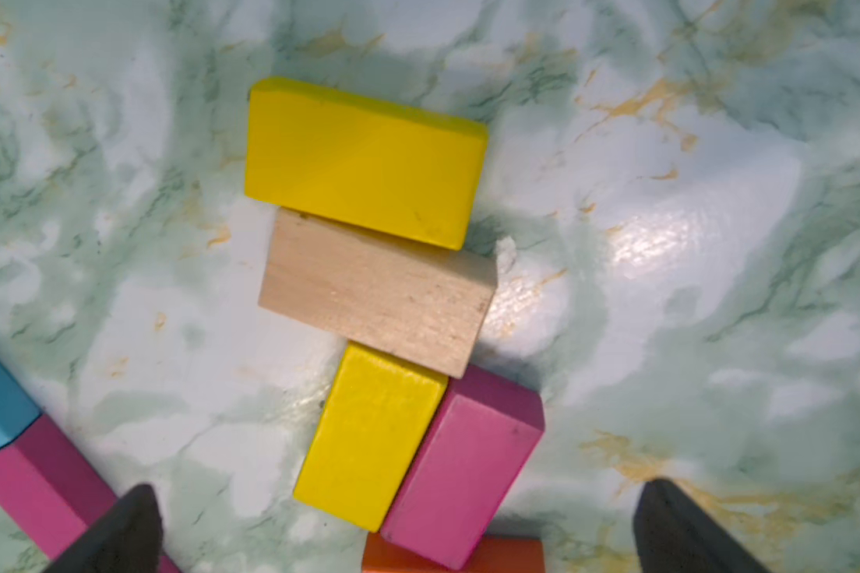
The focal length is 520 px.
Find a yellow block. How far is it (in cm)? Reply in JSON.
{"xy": [348, 159], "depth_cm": 12.7}
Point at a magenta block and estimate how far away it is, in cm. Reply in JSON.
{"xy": [483, 434], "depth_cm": 14.8}
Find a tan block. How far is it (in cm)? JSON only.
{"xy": [394, 292], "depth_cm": 13.8}
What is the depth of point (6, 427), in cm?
17.8
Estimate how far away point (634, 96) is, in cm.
12.8
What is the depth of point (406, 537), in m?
0.165
